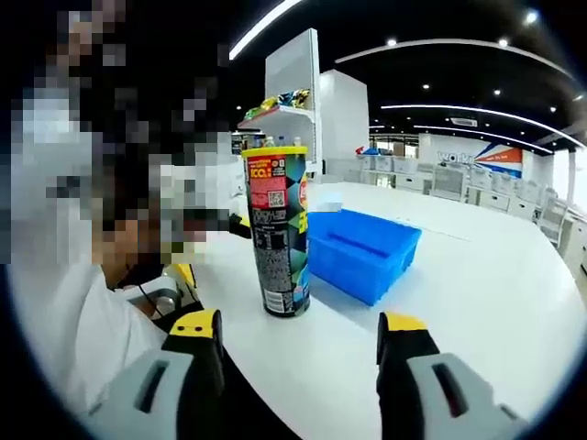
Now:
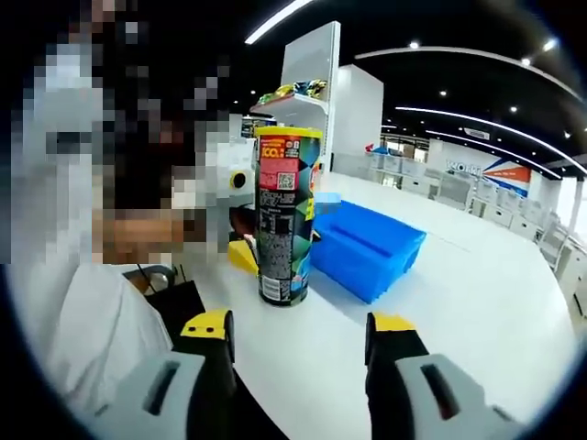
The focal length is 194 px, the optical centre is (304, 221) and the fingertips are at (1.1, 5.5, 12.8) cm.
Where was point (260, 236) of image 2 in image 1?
[259, 253]
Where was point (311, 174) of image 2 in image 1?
[299, 189]
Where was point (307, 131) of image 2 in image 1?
[291, 149]
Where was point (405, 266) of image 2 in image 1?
[404, 265]
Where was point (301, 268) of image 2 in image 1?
[301, 278]
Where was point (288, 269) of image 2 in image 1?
[288, 282]
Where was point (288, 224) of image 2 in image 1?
[283, 238]
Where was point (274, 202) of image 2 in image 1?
[268, 219]
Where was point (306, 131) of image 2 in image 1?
[290, 149]
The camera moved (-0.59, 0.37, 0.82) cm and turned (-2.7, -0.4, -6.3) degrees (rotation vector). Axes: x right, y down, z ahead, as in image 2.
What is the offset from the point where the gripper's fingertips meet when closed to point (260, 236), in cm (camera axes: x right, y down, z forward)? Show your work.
In image 1: (259, 253)
Lens distortion: small
Without the rotation = (259, 253) rotated by (2.7, 0.4, 6.3) degrees = (258, 239)
Disparity in y = 239 - 236 = 3 px, too small to triangulate
Depth ≈ 19.9 cm
Right of the camera ≈ -4.5 cm
Down from the camera ≈ 1.7 cm
From the fingertips = (right, down, depth) - fingertips = (-4.5, 1.7, 19.9) - (1.1, 5.5, 12.8) = (-5.6, -3.8, 7.1) cm
Would closing now pinch that exact spot? no
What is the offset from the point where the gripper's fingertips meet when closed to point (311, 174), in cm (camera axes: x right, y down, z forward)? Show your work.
In image 1: (299, 189)
Lens distortion: small
Without the rotation = (299, 189) rotated by (2.7, 0.4, 6.3) degrees = (304, 179)
Disparity in x = 304 - 311 = -7 px, too small to triangulate
Depth ≈ 17.9 cm
Right of the camera = (x - centre x) · depth / focal length = (311 - 304) · 17.9 / 194 = 0.6 cm
Down from the camera = (y - centre y) · depth / focal length = (174 - 221) · 17.9 / 194 = -4.3 cm
From the fingertips = (right, down, depth) - fingertips = (0.6, -4.3, 17.9) - (1.1, 5.5, 12.8) = (-0.5, -9.8, 5.1) cm
Would closing now pinch that exact spot? no
